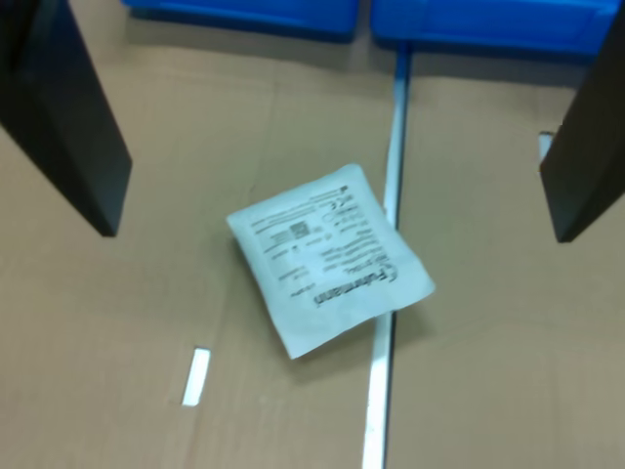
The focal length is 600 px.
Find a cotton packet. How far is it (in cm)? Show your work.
Position in the image: (330, 258)
Edge pixels: (260, 288), (391, 226)
Size in pixels = √((391 - 260)² + (288 - 226)²) = 145 px
Actual size ≈ 7.0 cm
Distance = focal length · actual size / size in pixels = 600 · 7.0 / 145 = 29.0 cm
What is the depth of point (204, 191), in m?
0.33
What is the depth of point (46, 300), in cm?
29.9
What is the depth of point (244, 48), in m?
0.39
